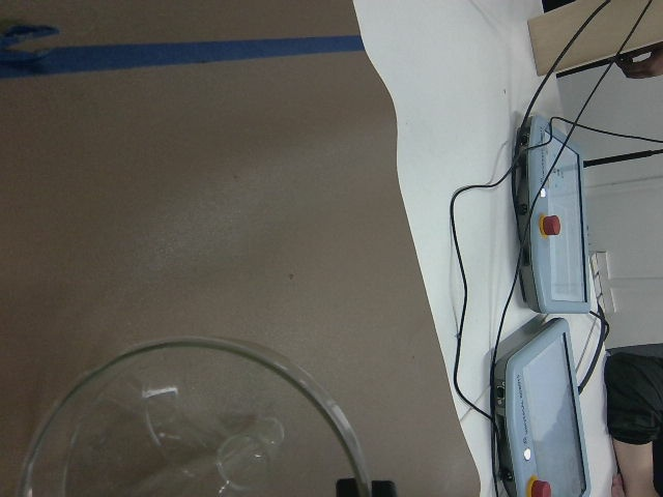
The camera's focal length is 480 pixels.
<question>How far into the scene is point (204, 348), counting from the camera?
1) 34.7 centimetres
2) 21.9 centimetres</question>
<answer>2</answer>
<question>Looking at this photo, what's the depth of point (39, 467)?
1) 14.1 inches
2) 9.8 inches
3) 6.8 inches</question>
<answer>3</answer>
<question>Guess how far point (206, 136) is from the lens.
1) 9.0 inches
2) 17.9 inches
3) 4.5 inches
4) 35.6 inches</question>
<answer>1</answer>
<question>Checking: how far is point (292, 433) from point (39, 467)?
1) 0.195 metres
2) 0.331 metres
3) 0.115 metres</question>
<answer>3</answer>
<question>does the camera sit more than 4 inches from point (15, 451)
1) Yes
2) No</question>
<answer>1</answer>
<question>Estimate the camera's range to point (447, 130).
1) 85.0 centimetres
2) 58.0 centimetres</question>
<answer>2</answer>
